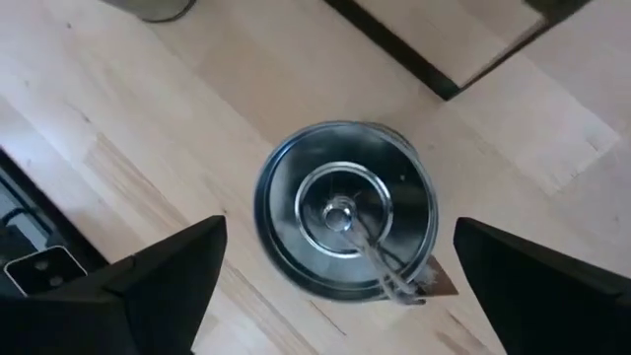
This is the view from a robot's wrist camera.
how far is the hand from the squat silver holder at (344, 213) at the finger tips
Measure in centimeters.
2.1 cm.
